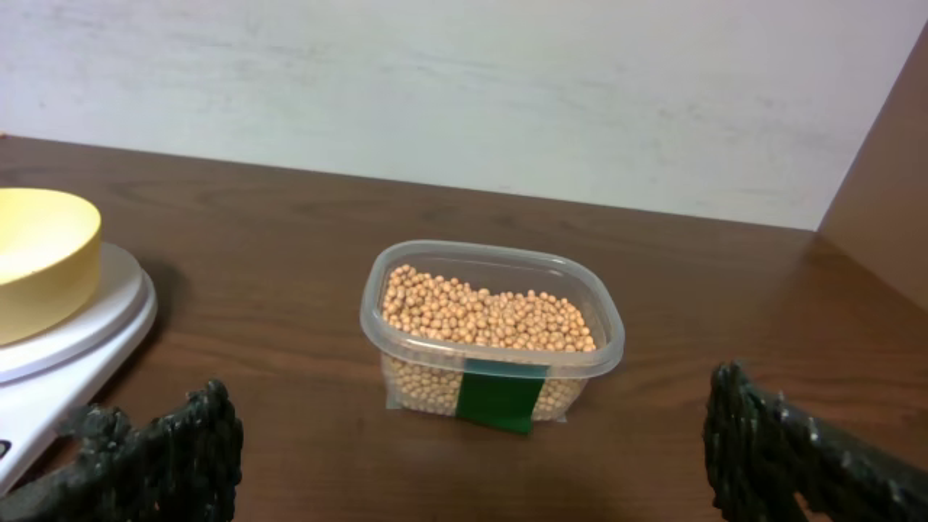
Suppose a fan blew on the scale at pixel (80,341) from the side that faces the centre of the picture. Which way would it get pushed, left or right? Left.
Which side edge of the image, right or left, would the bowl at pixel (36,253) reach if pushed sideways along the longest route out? Right.
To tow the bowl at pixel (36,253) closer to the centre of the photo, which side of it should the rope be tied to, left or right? Right.
